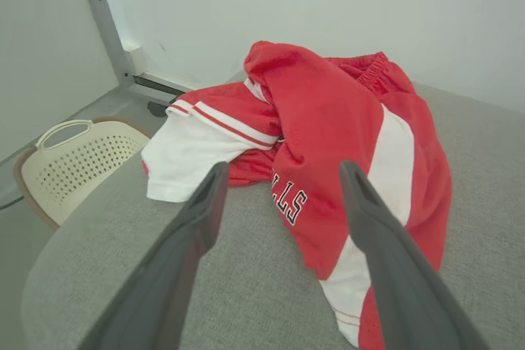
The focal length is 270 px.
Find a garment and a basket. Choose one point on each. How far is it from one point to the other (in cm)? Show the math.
Garment: at (318, 111), depth ≈ 21.7 cm
Basket: at (61, 170), depth ≈ 64.5 cm
Gap in the image plane ≈ 58.2 cm
Depth gap = 64.5 - 21.7 = 42.8 cm
Distance = sqrt(gap in the image plane^2 + depth gap^2) = sqrt(58.2^2 + 42.8^2) = 72.2 cm
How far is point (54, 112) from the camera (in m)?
0.719
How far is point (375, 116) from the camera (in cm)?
23.4
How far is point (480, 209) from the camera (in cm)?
24.4
